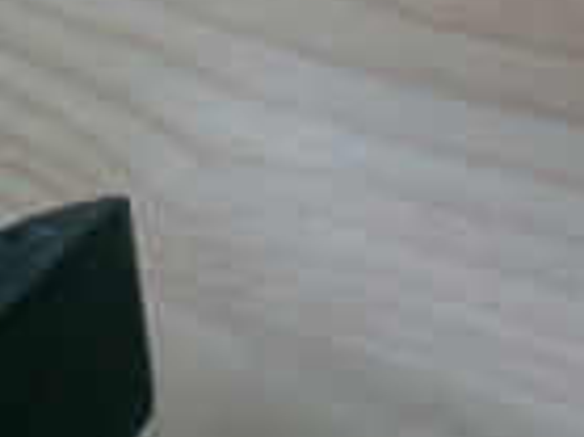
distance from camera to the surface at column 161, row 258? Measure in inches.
4.8 in.

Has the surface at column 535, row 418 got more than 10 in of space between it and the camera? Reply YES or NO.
NO.

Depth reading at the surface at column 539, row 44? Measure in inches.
4.8 in.

